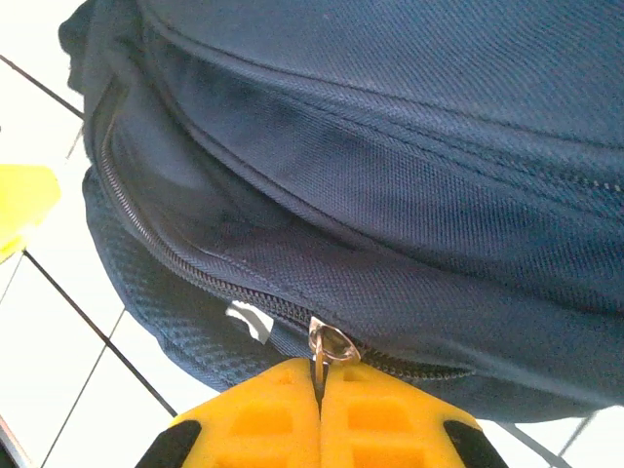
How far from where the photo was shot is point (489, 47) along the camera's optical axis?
2.93 inches

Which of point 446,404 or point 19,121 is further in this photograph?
point 19,121

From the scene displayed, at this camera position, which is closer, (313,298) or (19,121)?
(313,298)

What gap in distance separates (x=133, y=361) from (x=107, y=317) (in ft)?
0.10

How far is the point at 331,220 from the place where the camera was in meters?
0.10

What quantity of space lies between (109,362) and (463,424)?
216 mm

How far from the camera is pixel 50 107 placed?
0.26 m

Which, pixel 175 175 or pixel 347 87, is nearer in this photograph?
pixel 347 87

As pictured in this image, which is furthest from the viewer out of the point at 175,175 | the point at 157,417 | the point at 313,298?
the point at 157,417

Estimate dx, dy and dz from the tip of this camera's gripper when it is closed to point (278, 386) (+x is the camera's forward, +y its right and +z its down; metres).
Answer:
(-0.018, -0.009, -0.005)

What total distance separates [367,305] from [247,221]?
0.170 feet

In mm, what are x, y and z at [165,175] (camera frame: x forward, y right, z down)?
(135, -51, -22)

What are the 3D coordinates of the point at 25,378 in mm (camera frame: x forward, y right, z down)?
(248, -186, 92)

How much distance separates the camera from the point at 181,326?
136 mm

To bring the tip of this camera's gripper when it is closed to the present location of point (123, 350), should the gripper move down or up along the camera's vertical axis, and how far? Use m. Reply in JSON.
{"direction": "down", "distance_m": 0.029}

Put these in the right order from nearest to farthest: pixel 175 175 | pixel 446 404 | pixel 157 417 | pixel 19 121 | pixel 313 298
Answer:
pixel 446 404 < pixel 313 298 < pixel 175 175 < pixel 157 417 < pixel 19 121

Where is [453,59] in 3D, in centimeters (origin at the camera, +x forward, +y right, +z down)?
(7.8, 2.9, -3.6)

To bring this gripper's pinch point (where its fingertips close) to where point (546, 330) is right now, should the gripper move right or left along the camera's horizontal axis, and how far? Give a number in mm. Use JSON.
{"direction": "right", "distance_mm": 50}

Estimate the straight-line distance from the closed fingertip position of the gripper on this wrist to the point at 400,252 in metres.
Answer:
0.04

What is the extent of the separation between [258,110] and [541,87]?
0.258ft

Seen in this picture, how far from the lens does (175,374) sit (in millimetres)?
200

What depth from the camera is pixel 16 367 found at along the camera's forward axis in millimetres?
253

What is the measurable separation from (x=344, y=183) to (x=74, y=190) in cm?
21.4

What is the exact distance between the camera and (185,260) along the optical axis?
11.4 cm

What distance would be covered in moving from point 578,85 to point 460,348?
55mm

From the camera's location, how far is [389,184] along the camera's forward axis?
3.77 inches

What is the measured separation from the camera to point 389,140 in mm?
93
